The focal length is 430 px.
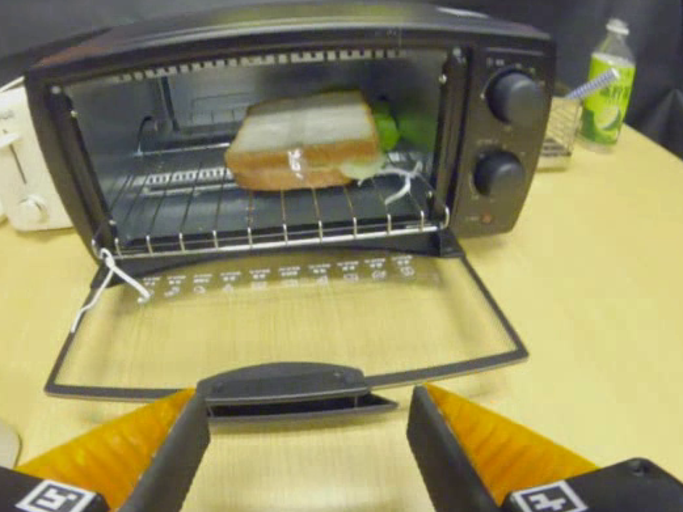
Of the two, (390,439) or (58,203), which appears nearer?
(390,439)

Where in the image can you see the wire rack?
(261,212)

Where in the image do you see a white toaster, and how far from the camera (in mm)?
(15, 152), 277 mm

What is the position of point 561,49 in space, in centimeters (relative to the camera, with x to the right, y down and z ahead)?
(44.1, -45.6, 66.7)

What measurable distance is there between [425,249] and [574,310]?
0.123 metres

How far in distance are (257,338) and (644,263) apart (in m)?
0.330

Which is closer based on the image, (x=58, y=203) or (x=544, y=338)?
(x=544, y=338)

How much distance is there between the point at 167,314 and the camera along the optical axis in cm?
26.5

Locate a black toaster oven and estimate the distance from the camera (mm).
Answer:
(302, 30), 193 mm

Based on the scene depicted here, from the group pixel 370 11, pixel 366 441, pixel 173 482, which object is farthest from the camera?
pixel 370 11

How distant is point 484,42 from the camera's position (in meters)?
0.207

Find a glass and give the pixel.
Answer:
(563, 127)

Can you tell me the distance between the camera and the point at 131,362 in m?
0.232

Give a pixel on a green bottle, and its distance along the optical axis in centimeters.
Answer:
[616,94], 40.7 centimeters

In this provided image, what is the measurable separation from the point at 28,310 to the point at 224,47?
0.844 feet

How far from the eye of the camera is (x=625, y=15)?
0.628 m

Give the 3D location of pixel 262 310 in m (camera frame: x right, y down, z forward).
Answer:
(-0.050, 0.041, 0.272)

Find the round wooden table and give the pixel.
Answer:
(643, 317)

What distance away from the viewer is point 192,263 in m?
0.294

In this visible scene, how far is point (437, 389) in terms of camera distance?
0.143 meters

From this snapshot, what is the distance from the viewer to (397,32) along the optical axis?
20.1 cm

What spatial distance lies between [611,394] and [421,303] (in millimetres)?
147

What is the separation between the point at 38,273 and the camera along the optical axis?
294mm
